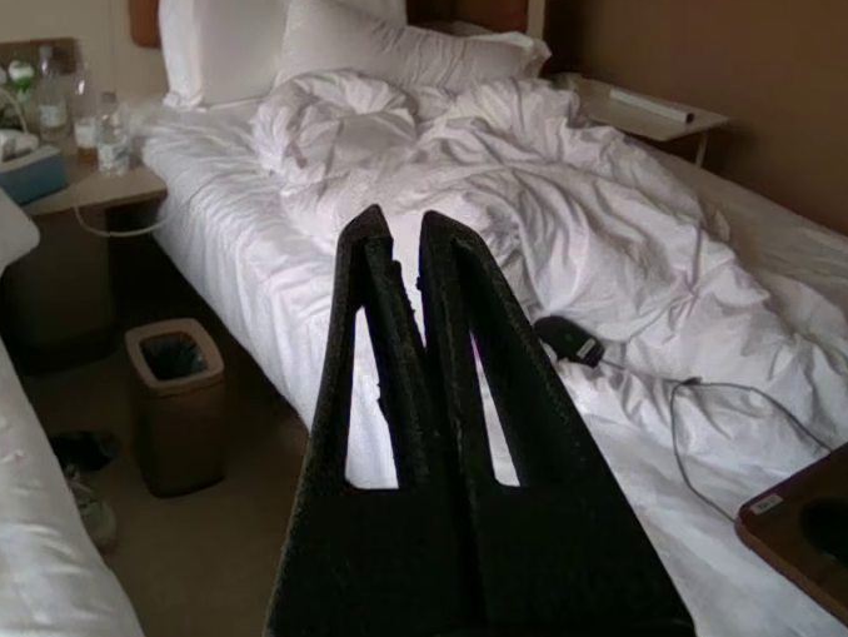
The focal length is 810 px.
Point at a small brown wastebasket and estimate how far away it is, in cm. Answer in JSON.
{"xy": [176, 402], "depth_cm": 163.1}
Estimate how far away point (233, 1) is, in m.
2.044
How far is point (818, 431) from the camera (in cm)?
103.4
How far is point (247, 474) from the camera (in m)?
1.834
